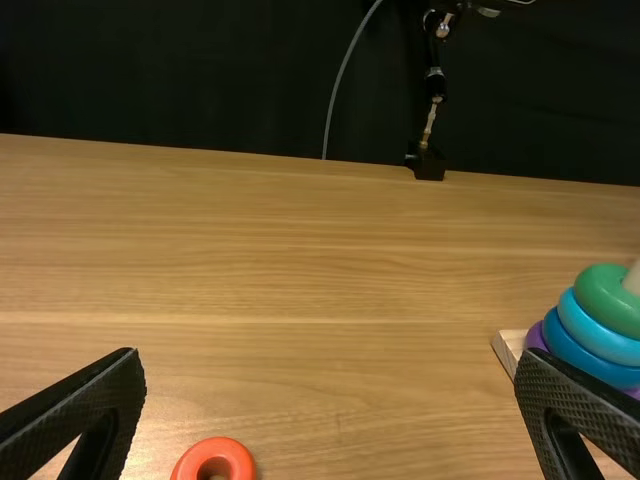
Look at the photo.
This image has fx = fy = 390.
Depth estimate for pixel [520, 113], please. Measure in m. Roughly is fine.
0.72 m

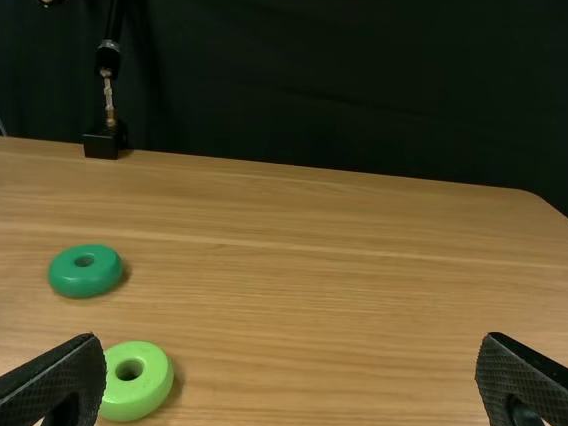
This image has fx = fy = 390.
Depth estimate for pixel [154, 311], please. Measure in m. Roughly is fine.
0.32 m

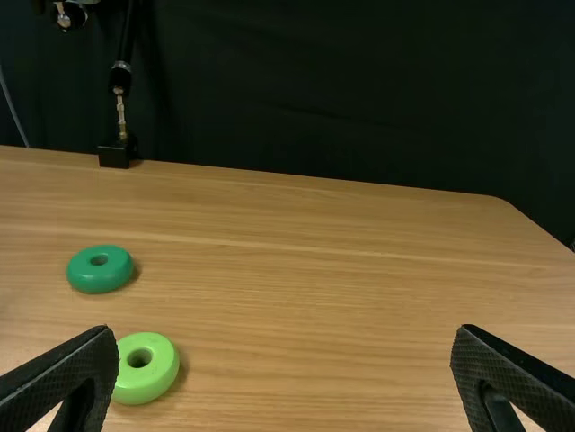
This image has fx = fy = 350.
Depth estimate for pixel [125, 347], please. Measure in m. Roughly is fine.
0.25 m

